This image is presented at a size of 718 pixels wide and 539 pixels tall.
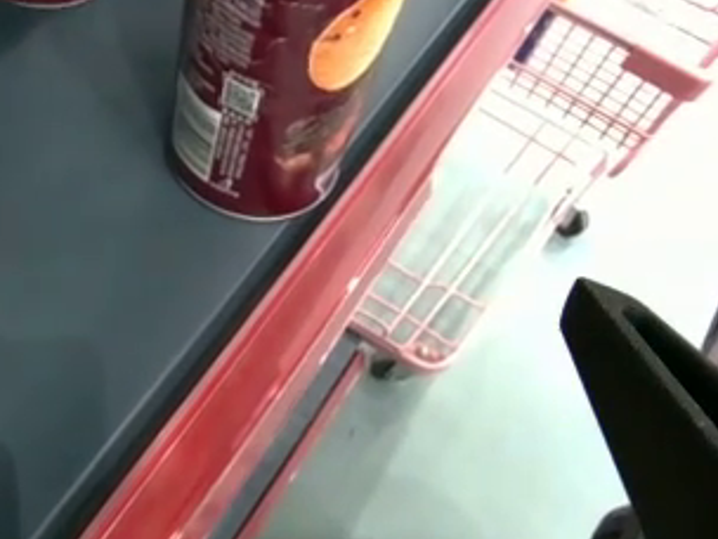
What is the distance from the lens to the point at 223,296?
0.852ft

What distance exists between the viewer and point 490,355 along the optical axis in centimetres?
144.9

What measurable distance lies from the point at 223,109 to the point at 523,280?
1366 millimetres

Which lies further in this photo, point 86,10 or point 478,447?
point 478,447

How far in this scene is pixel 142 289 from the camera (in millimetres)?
250

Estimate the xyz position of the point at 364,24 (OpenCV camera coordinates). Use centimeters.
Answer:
(0.1, -6.8, 22.9)

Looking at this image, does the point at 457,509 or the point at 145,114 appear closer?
the point at 145,114

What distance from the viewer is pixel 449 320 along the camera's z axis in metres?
1.387

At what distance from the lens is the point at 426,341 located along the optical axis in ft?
4.366

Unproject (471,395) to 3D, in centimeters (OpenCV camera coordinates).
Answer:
(19.0, 22.3, 139.0)

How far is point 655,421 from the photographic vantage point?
112mm

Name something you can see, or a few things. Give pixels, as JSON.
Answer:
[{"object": "pink wire cart", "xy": [568, 159]}]

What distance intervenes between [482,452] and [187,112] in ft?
3.849

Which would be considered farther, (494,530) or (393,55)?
(494,530)

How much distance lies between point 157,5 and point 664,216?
64.04 inches

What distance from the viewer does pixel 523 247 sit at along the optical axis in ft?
5.085

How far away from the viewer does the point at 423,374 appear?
54.05 inches
